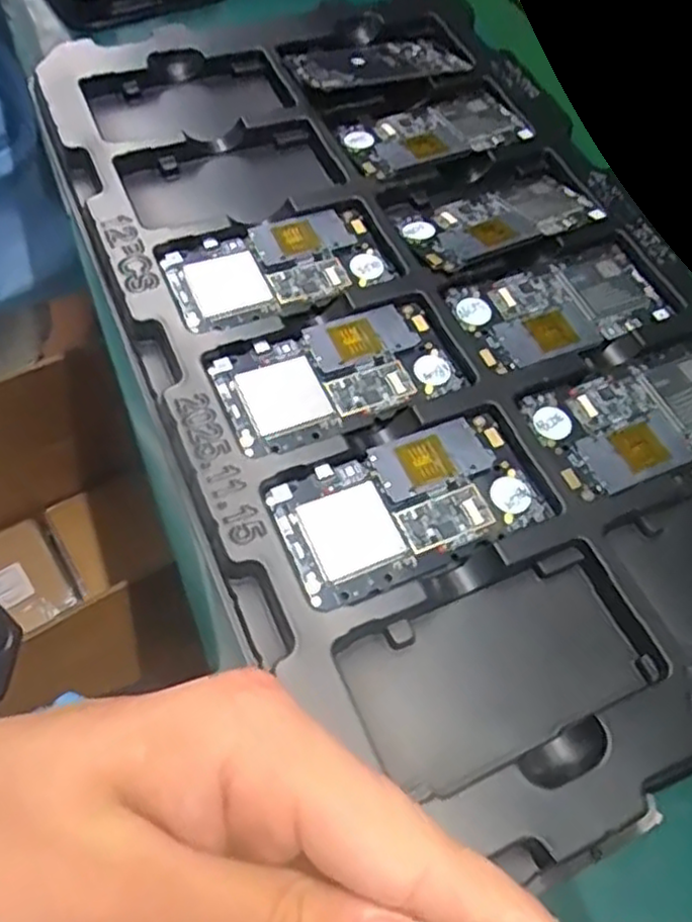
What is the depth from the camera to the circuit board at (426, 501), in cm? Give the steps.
Opposite edges: (288, 555), (520, 461)
True size across the view: about 12.2 cm
Size in pixels = sqrt((520 - 288)^2 + (555 - 461)^2) = 250 px
Focal length: about 710 px
Distance from the camera = focal length * true size / size in pixels = 710 * 12.2 / 250 = 34.6 cm
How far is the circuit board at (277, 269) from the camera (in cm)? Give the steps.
Opposite edges: (173, 299), (382, 243)
True size across the view: about 12.7 cm
Size in pixels = sqrt((382 - 173)^2 + (299 - 243)^2) = 216 px
Distance from the camera = focal length * true size / size in pixels = 710 * 12.7 / 216 = 41.7 cm
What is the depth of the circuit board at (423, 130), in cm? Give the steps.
Opposite edges: (352, 159), (521, 115)
True size across the view: about 12.0 cm
Size in pixels = sqrt((521 - 352)^2 + (159 - 115)^2) = 175 px
Distance from the camera = focal length * true size / size in pixels = 710 * 12.0 / 175 = 48.7 cm
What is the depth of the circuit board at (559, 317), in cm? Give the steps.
Opposite edges: (469, 334), (647, 280)
True size across the view: about 11.0 cm
Size in pixels = sqrt((647 - 469)^2 + (334 - 280)^2) = 186 px
Distance from the camera = focal length * true size / size in pixels = 710 * 11.0 / 186 = 42.0 cm
